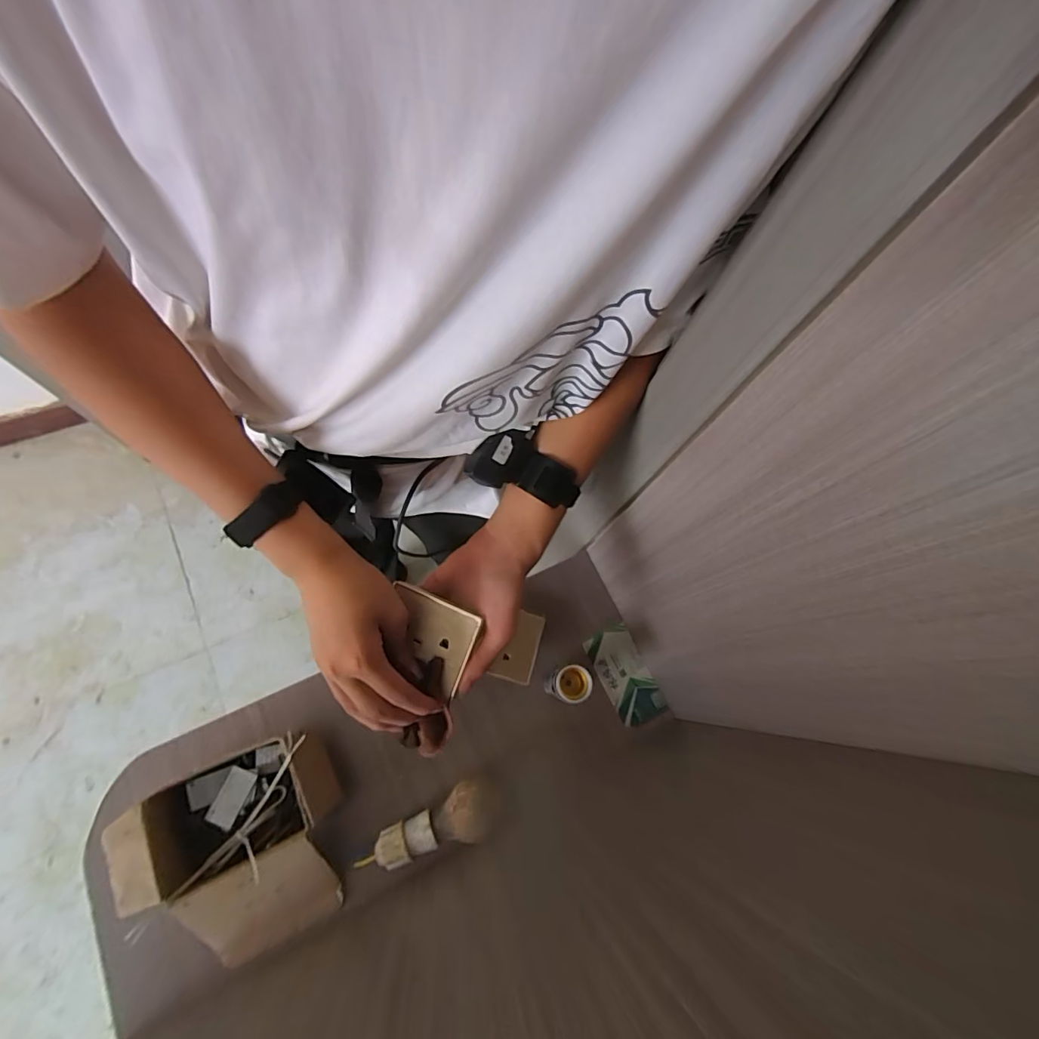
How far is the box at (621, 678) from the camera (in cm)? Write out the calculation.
Edge pixels: (600, 632), (649, 722)
Actual size ≈ 13.1 cm
Size in the image = √((649 − 600)² + (722 − 632)²) = 102 px
Focal length ≈ 480 px
Depth = focal length × actual size ÷ size in the image = 480 × 13.1 ÷ 102 = 61.6 cm
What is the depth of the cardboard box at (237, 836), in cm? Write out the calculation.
Edge pixels: (114, 903), (342, 795)
Actual size ≈ 25.1 cm
Size in the image = √((342 − 114)² + (903 − 795)²) = 252 px
Depth = focal length × actual size ÷ size in the image = 480 × 25.1 ÷ 252 = 47.8 cm
